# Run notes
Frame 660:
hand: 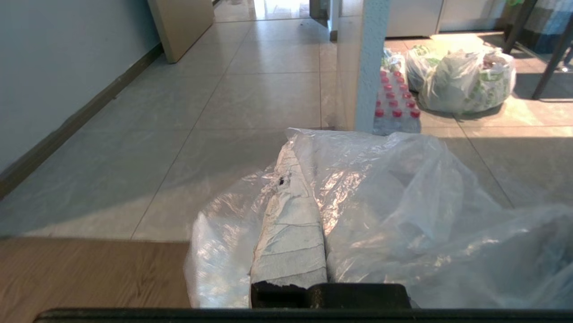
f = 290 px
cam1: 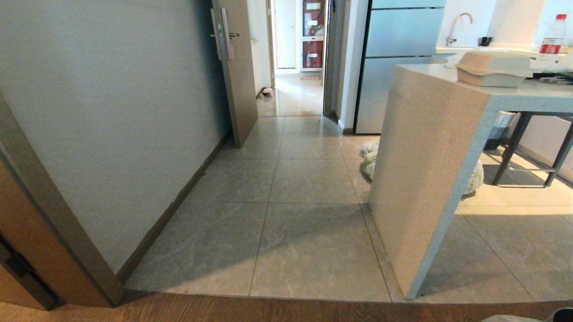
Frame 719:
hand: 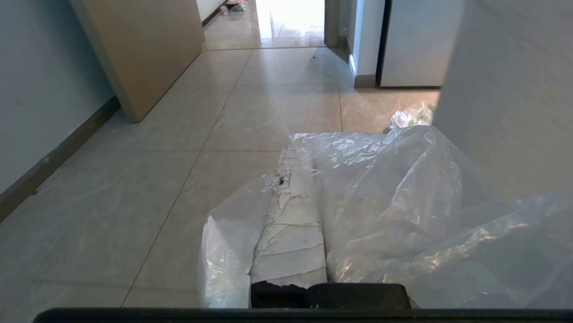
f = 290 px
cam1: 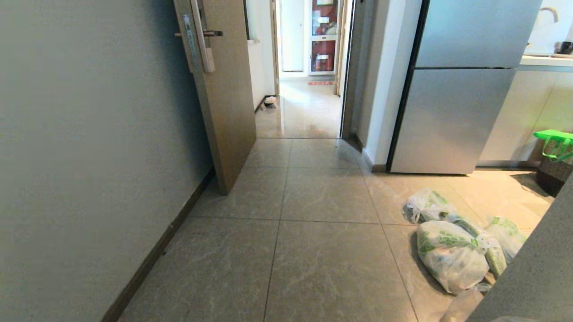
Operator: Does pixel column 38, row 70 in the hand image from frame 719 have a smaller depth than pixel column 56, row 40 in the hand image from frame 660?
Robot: yes
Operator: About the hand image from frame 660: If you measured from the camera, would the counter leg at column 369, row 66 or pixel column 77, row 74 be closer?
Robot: counter leg at column 369, row 66
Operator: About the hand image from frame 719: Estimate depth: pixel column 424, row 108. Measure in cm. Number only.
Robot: 120
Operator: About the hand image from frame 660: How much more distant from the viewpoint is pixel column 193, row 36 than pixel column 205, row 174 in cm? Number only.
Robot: 120
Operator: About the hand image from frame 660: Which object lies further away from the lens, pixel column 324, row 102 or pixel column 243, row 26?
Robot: pixel column 243, row 26
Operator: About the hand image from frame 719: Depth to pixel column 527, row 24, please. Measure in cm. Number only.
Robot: 20
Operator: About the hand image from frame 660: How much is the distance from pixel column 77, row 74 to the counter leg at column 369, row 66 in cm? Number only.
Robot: 153
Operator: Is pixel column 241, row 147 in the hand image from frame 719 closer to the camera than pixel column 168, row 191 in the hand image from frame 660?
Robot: no
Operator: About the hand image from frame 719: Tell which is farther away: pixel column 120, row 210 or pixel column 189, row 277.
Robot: pixel column 120, row 210
